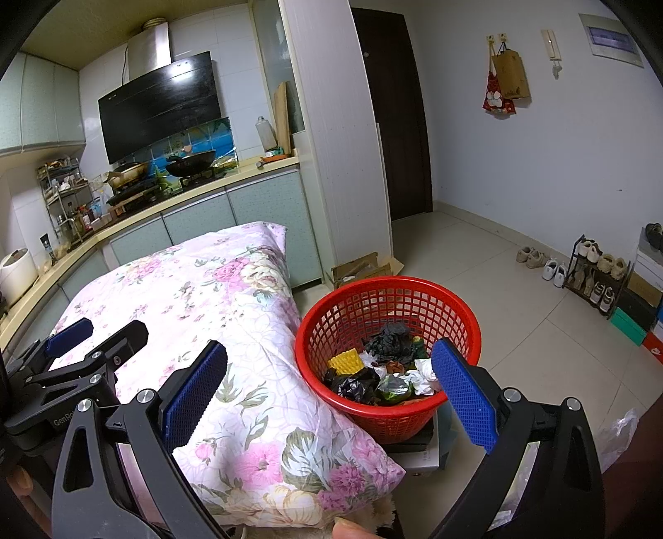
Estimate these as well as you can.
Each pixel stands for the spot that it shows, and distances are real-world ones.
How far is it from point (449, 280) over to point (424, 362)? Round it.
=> Approx. 121cm.
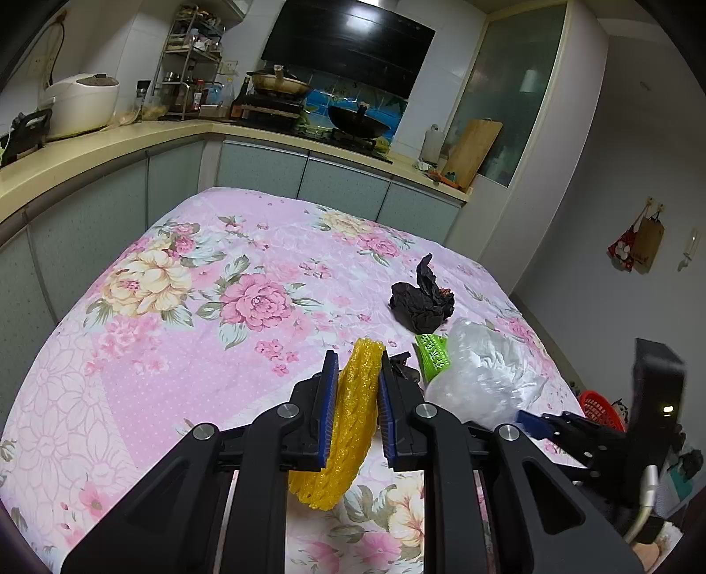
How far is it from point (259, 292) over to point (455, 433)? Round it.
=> Approx. 25cm.
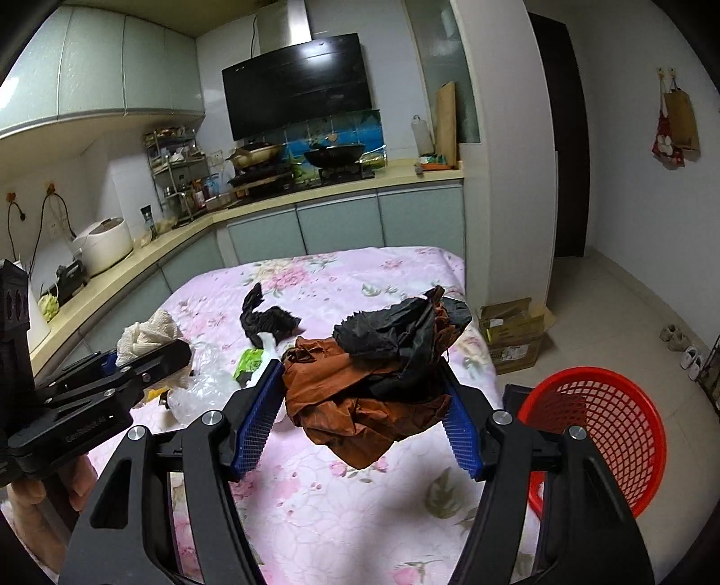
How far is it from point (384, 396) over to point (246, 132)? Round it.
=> Approx. 174cm.
